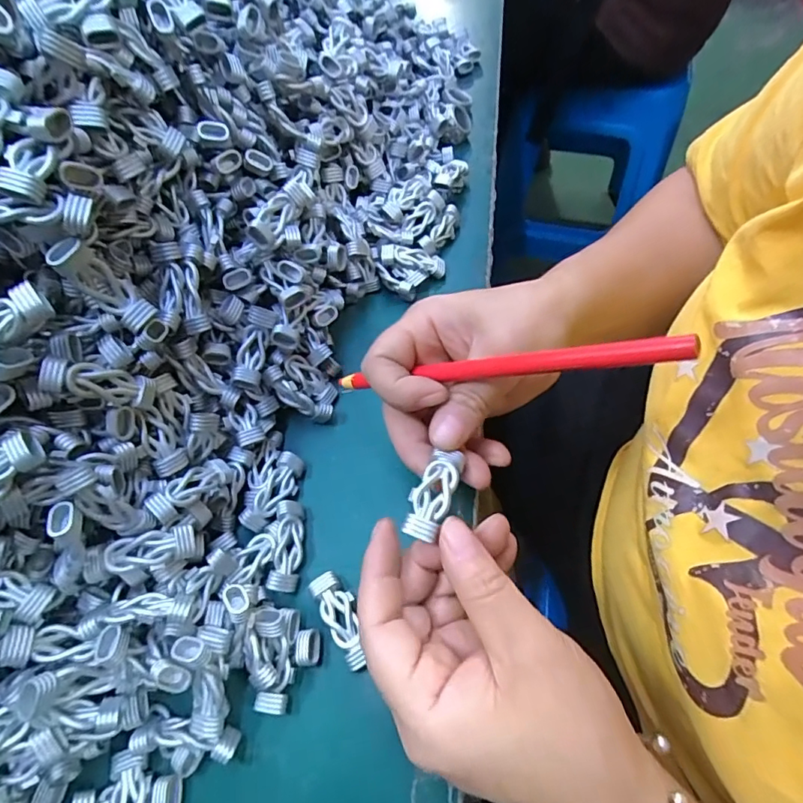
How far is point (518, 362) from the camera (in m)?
0.213
